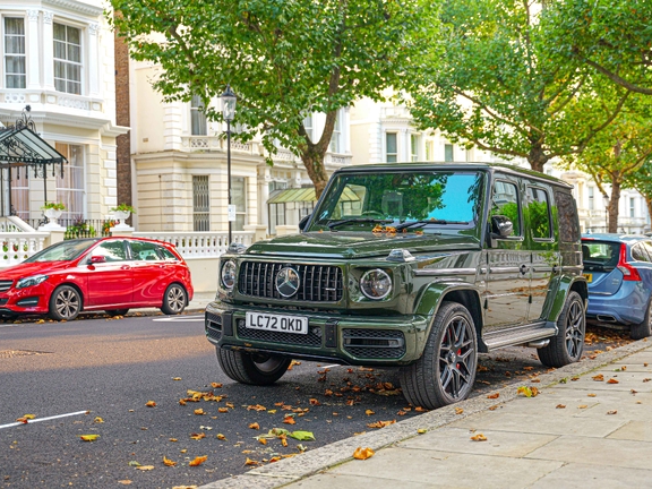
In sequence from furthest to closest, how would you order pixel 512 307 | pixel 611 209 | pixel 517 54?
pixel 611 209 > pixel 517 54 > pixel 512 307

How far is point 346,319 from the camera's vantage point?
22.6 ft

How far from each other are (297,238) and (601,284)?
6.66m

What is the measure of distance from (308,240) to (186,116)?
2965 cm

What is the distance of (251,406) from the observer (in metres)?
7.39

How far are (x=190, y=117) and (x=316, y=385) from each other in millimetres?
29136

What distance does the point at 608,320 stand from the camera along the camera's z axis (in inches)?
508

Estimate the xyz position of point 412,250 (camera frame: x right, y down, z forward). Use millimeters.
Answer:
(680, 49, 7171)

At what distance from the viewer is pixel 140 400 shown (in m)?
7.69

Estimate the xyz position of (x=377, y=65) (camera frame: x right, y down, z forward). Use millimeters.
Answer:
(1405, -4893, 24921)

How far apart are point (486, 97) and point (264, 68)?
12613mm

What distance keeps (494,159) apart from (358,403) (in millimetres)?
58483

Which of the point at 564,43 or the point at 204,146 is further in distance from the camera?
the point at 204,146

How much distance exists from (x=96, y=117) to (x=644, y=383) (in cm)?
2331

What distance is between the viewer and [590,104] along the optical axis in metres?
37.3

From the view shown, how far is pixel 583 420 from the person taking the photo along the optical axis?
252 inches

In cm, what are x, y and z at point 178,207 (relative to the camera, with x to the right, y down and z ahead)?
(-575, -143, 3571)

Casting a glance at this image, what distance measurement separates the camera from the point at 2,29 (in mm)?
27023

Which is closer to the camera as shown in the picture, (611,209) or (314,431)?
(314,431)

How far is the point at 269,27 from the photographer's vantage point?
902 inches

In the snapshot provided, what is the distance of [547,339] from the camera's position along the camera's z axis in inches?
366

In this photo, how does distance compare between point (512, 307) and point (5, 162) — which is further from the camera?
point (5, 162)

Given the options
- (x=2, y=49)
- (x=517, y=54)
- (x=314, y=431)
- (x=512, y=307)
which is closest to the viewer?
(x=314, y=431)
